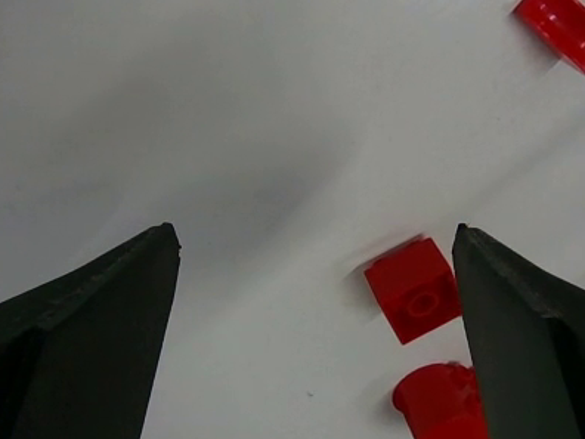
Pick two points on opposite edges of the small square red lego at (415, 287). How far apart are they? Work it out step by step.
True size: about 3.7 cm
Edges: (396, 249), (435, 327)
Apparent size = sqrt((435 - 396)^2 + (327 - 249)^2) = 87 px
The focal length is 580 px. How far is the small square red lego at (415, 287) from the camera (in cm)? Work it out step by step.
Depth = focal length * true size / apparent size = 580 * 3.7 / 87 = 24.7 cm
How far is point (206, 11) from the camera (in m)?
0.169
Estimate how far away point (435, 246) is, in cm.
23.5
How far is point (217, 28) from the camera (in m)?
0.173
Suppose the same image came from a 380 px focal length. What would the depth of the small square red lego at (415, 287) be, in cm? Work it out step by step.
Depth = focal length * true size / apparent size = 380 * 3.7 / 87 = 16.2 cm
